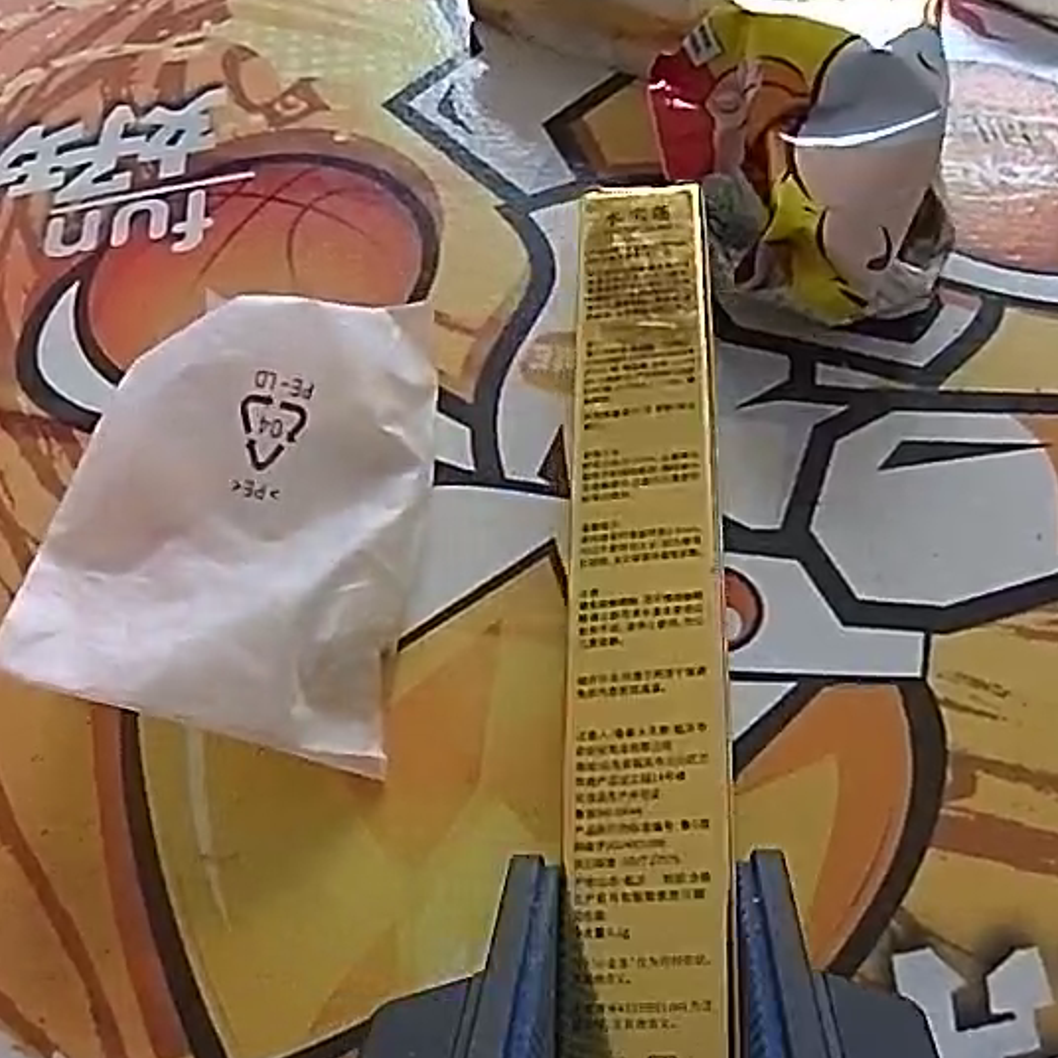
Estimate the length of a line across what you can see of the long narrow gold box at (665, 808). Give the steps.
Real span: about 1.7 cm
Edge pixels: (567, 808), (729, 808)
Apparent span = 729 - 567 = 162 px
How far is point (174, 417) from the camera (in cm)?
13.8
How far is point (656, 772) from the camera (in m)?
0.124
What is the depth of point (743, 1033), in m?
0.109
